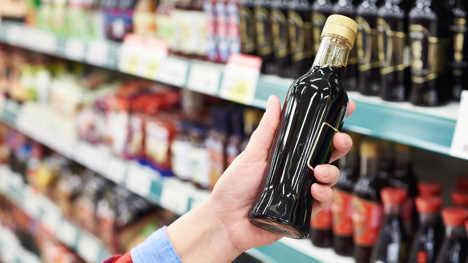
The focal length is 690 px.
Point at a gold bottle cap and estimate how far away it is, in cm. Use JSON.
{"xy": [341, 27], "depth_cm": 69.4}
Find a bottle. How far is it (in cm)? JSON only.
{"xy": [305, 136], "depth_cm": 72.9}
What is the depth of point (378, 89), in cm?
89.8
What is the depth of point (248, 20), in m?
1.050
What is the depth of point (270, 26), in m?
1.022
